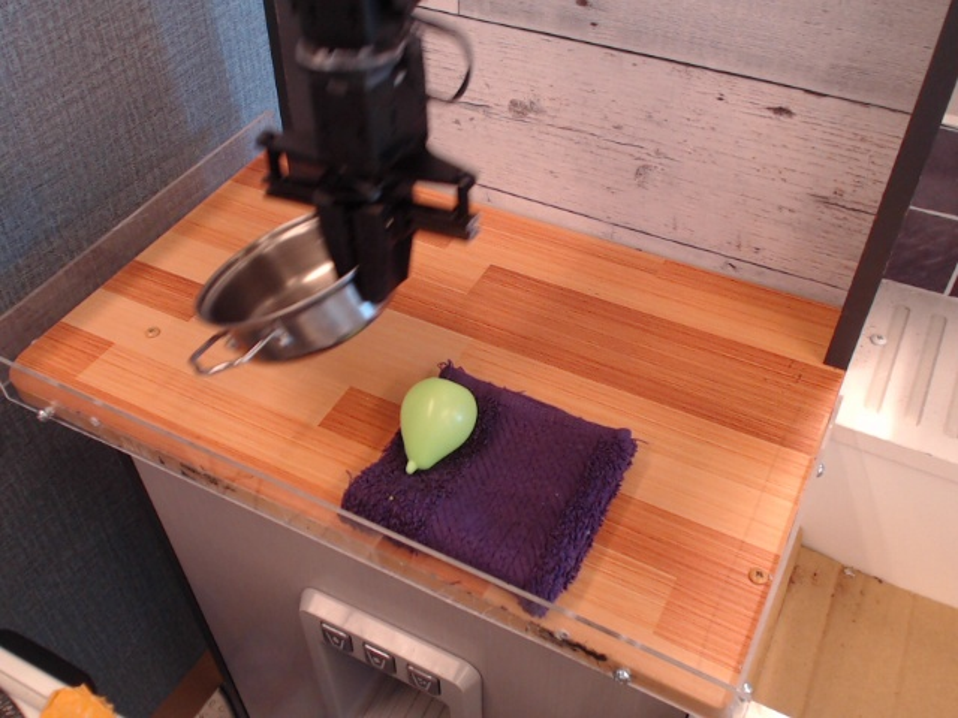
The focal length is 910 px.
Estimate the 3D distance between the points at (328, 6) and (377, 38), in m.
0.021
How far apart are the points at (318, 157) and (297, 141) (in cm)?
2.0
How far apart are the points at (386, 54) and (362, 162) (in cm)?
4.4
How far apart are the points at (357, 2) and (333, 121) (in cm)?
4.9
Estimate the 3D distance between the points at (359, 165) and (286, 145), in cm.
4.1
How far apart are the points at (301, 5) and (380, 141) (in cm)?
5.8
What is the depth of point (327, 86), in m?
0.350
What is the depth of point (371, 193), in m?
0.387
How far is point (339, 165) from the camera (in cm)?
36.8
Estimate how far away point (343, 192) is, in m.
0.388
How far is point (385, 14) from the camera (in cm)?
33.9
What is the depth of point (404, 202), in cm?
38.0
